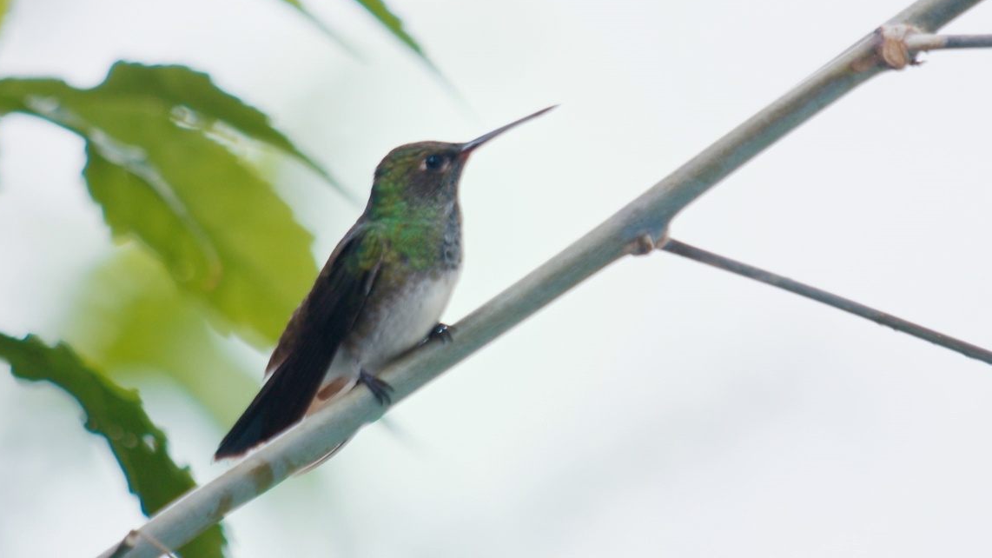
- How far are the point at (284, 259) and the hummingbird @ (372, 289) from each other?
1. 19.3 centimetres
2. 4.4 centimetres
3. 9.2 centimetres
4. 2.1 centimetres
- 3
- The point at (218, 183) and the point at (148, 76): distance?
1. 4.4 centimetres
2. 2.1 centimetres
- 2
- I want to know how far the hummingbird @ (372, 289) is from the camera.
1. 21.3 centimetres
2. 11.4 centimetres
3. 39.9 centimetres
- 3
- How far is the point at (284, 259) from where the picture was taken?
1. 30.8 centimetres
2. 61.0 centimetres
- 1
- What's the range from the camera to the point at (148, 76)?
1. 29.9 centimetres
2. 17.6 centimetres
- 1
- Give me the depth of the point at (358, 335).
1. 83.9 centimetres
2. 39.0 centimetres
- 2
- Guess how far the point at (218, 183) is from the lens.
1. 61.9 centimetres
2. 30.2 centimetres
- 2
